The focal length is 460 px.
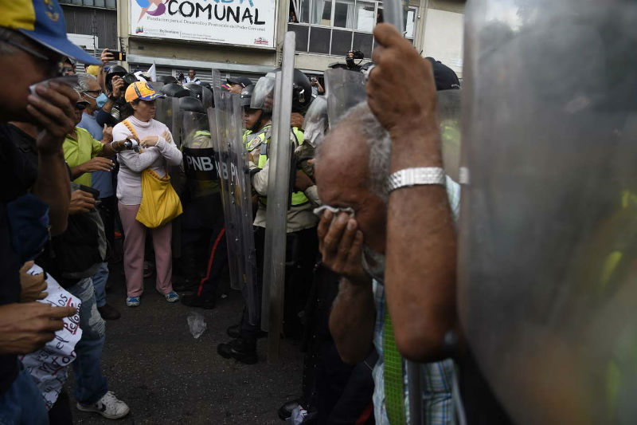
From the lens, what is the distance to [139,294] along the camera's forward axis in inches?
181

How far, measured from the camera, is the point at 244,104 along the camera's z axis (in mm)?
4141

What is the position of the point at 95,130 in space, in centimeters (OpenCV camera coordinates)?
(-220, -81, 455)

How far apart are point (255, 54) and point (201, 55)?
2.35 metres

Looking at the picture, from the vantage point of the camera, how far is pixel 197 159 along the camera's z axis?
452 cm

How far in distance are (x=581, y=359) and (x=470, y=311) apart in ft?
0.44

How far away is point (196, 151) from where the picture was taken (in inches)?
177

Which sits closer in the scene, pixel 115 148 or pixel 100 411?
pixel 100 411

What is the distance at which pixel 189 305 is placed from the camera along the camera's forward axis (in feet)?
15.1

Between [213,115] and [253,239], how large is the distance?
102 cm

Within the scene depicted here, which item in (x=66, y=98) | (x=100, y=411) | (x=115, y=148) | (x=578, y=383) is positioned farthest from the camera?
(x=115, y=148)

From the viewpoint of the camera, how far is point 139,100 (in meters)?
4.23

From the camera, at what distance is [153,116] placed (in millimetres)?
4438

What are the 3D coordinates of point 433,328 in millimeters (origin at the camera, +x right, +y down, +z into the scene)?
(175, 175, 701)

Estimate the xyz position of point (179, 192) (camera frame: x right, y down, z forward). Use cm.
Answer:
(-151, -22, 502)

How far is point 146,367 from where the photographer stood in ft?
11.4

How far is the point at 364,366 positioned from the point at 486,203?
1.56m

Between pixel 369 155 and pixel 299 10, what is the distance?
22319 mm

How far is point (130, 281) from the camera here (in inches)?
180

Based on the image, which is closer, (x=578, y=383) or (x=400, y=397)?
(x=578, y=383)

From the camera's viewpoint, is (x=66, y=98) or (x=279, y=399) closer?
(x=66, y=98)

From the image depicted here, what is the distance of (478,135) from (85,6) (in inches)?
976

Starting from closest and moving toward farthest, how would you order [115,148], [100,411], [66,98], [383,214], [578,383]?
[578,383]
[383,214]
[66,98]
[100,411]
[115,148]
